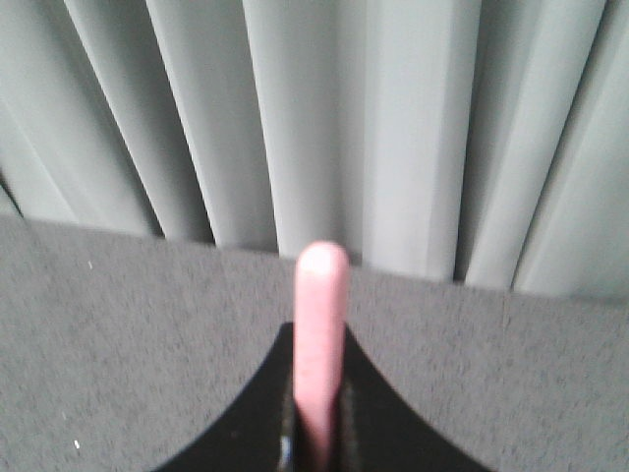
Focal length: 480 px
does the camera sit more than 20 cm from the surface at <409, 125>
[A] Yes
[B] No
[A] Yes
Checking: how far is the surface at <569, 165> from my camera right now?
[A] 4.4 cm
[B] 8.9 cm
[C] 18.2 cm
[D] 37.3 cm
[D] 37.3 cm
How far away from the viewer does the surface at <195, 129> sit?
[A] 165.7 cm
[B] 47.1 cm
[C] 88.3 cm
[B] 47.1 cm
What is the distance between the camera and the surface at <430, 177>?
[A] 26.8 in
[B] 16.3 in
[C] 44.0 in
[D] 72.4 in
[B] 16.3 in
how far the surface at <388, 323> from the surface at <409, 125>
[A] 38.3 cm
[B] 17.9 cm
[B] 17.9 cm
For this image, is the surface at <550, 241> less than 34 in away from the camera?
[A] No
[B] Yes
[B] Yes
